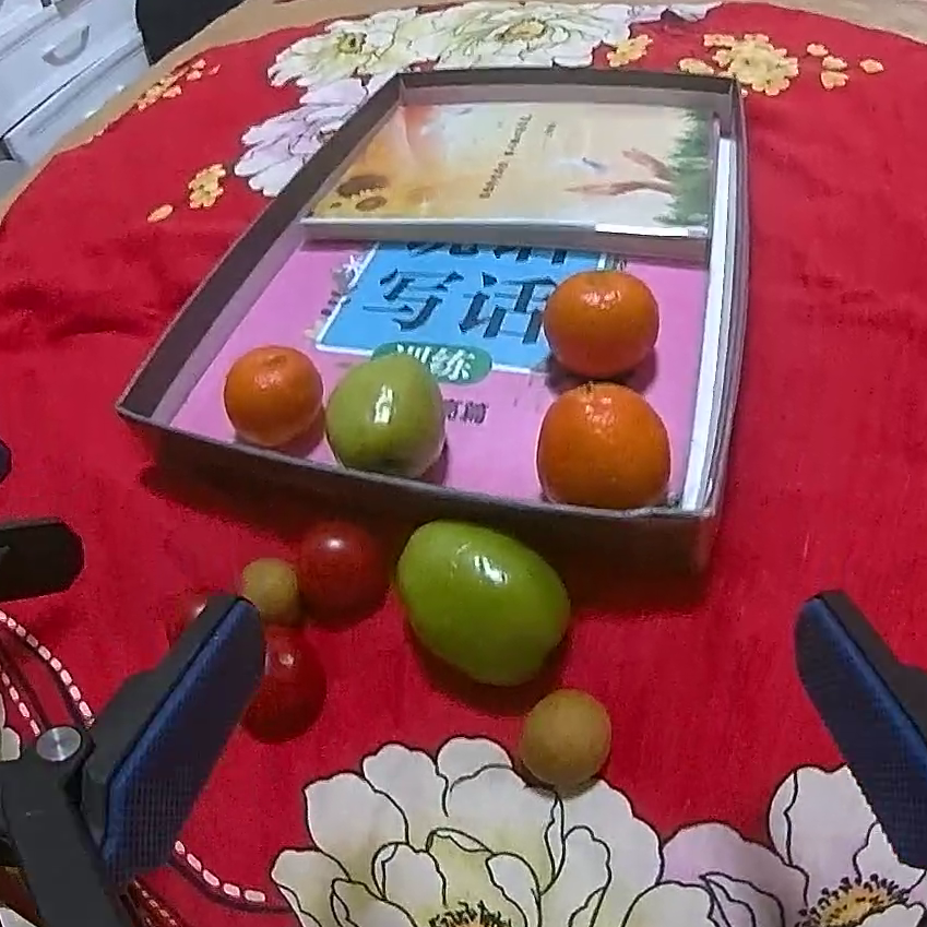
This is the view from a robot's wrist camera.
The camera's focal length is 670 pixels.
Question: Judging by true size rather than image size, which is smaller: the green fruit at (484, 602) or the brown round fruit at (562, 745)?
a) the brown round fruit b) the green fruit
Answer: a

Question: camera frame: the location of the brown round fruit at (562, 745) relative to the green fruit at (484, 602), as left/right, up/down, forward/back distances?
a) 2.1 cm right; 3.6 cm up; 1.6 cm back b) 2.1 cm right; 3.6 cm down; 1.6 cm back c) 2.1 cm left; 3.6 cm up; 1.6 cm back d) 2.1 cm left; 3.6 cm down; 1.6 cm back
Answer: b

